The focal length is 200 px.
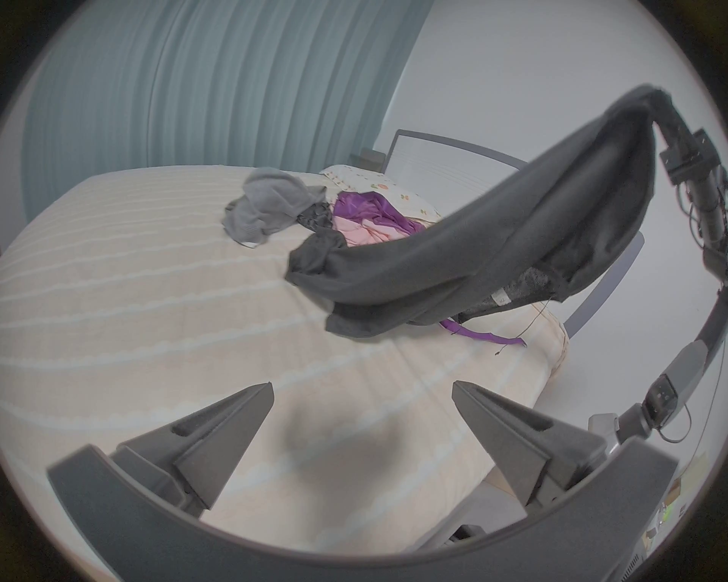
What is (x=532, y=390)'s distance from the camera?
271 millimetres

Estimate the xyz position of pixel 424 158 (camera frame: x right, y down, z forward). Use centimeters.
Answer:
(35.2, -77.2, 98.3)

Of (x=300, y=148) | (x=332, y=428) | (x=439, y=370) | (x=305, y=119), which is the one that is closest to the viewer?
(x=332, y=428)

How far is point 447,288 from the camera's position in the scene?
18.1 centimetres

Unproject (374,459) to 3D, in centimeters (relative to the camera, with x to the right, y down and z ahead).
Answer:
(1.1, 16.0, 15.1)

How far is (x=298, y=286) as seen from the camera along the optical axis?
0.306 m

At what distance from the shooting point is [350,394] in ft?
0.654

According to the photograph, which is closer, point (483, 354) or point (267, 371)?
point (267, 371)

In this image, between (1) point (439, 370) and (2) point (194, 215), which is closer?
(1) point (439, 370)

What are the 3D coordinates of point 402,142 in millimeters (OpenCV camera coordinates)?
(260, -996, 1107)

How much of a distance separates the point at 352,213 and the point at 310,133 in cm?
123.6

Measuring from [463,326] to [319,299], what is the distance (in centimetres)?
27.6

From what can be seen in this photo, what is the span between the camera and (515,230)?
12.7 centimetres

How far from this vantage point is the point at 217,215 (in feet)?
1.292

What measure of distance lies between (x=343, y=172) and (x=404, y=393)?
1.122 m

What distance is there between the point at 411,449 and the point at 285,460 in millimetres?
123

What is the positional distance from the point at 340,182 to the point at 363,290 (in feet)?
3.144

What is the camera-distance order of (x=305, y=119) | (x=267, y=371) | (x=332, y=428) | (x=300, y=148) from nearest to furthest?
(x=332, y=428), (x=267, y=371), (x=305, y=119), (x=300, y=148)

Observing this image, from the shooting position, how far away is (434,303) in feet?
0.641

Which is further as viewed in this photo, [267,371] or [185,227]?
[185,227]

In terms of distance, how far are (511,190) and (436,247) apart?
2.99 inches

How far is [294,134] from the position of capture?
1.119m

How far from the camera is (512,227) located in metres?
0.126
